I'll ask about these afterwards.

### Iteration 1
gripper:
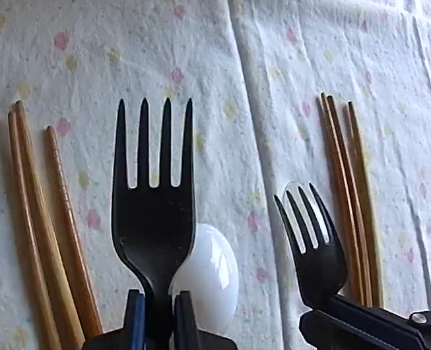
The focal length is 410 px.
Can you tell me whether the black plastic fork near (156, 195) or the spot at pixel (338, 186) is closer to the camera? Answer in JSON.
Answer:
{"estimate": "black plastic fork near (156, 195)"}
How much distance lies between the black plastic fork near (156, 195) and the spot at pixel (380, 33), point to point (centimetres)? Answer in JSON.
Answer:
{"estimate_cm": 25.6}
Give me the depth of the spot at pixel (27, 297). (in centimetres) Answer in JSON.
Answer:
{"estimate_cm": 17.3}
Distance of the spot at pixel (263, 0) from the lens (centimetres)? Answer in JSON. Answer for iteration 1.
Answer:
{"estimate_cm": 25.1}

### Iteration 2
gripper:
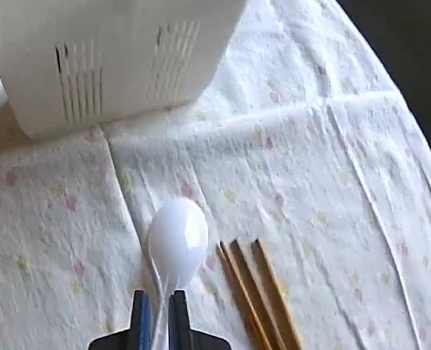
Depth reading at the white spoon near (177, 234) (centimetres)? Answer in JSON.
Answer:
{"estimate_cm": 25.1}
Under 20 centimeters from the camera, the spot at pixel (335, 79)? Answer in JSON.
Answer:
{"estimate": false}
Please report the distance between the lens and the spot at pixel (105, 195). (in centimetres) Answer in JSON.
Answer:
{"estimate_cm": 25.5}

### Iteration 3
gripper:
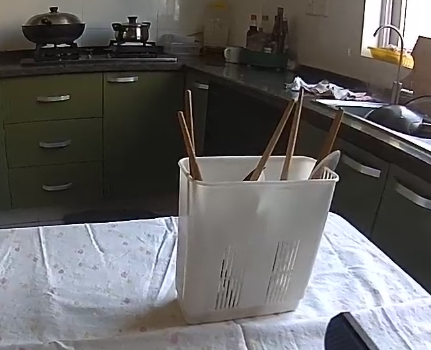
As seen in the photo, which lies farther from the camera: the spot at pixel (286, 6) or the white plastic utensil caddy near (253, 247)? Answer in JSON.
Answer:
{"estimate": "spot at pixel (286, 6)"}
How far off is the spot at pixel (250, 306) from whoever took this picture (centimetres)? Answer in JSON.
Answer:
{"estimate_cm": 40.4}
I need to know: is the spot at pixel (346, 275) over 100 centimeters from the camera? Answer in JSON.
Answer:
{"estimate": false}

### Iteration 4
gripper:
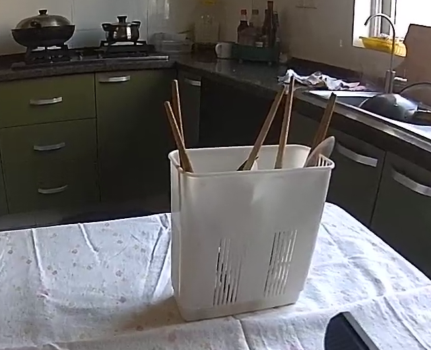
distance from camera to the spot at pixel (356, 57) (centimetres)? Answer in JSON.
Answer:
{"estimate_cm": 162.8}
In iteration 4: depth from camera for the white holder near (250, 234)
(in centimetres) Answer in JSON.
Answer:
{"estimate_cm": 36.1}
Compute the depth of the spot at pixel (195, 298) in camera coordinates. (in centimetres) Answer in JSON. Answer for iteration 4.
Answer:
{"estimate_cm": 37.3}
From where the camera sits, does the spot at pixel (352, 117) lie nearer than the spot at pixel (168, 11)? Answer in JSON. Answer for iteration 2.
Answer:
{"estimate": false}
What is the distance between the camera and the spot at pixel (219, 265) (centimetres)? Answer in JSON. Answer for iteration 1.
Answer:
{"estimate_cm": 21.1}
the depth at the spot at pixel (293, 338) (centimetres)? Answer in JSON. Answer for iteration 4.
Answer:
{"estimate_cm": 36.8}
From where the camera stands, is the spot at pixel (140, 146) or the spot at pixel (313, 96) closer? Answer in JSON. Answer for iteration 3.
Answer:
{"estimate": "spot at pixel (313, 96)"}
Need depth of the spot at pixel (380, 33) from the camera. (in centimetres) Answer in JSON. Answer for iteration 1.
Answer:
{"estimate_cm": 29.1}
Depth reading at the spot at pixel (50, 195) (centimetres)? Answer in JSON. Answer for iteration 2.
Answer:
{"estimate_cm": 24.5}
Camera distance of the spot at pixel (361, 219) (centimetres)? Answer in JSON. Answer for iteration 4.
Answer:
{"estimate_cm": 94.9}
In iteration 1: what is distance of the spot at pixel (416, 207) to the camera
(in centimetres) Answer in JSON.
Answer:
{"estimate_cm": 27.1}
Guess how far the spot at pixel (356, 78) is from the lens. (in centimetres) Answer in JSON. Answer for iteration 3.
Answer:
{"estimate_cm": 168.6}
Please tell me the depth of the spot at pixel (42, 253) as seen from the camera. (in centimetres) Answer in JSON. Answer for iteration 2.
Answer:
{"estimate_cm": 23.2}
